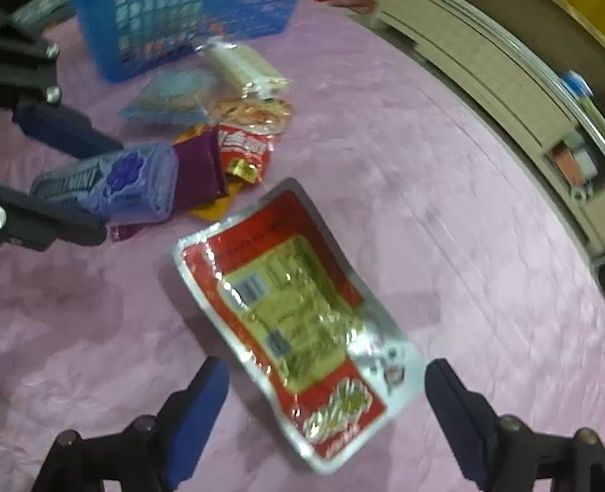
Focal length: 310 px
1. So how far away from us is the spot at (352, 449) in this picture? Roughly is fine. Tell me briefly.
118mm or so.
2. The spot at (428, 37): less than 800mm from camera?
no
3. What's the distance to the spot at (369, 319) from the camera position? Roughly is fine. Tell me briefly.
Looks like 147mm.
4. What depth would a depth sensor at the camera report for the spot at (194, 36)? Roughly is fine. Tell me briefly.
Estimated at 195mm.
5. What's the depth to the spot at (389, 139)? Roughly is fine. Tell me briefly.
It's 217mm away.
